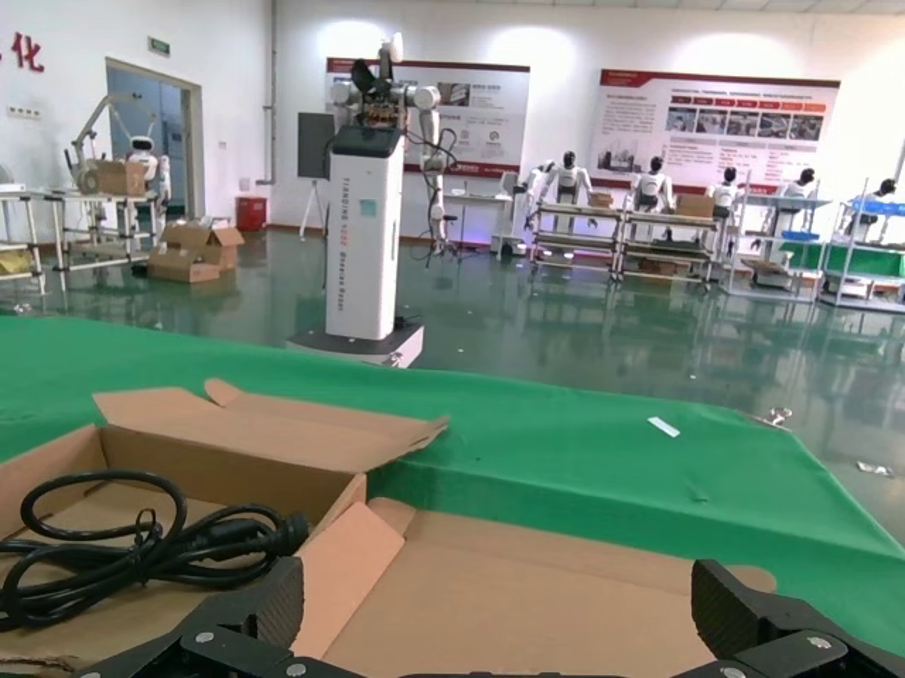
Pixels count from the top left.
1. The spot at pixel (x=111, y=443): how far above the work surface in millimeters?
It's 32 millimetres up.
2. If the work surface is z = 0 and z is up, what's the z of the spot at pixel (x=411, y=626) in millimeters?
It's 16 millimetres up.
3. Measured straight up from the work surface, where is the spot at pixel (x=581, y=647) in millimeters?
It's 0 millimetres up.
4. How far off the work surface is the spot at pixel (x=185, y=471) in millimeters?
Its height is 18 millimetres.
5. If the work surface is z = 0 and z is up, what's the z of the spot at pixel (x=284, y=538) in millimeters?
It's 25 millimetres up.
